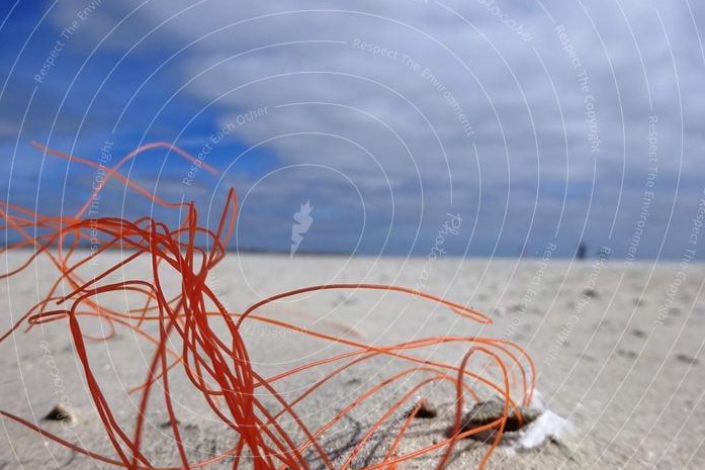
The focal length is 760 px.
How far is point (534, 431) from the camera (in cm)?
31.2
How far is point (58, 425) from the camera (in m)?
0.35
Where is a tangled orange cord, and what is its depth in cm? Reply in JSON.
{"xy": [232, 382], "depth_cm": 27.6}
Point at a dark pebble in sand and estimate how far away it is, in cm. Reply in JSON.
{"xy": [496, 414], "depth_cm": 30.6}
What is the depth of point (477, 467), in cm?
28.8
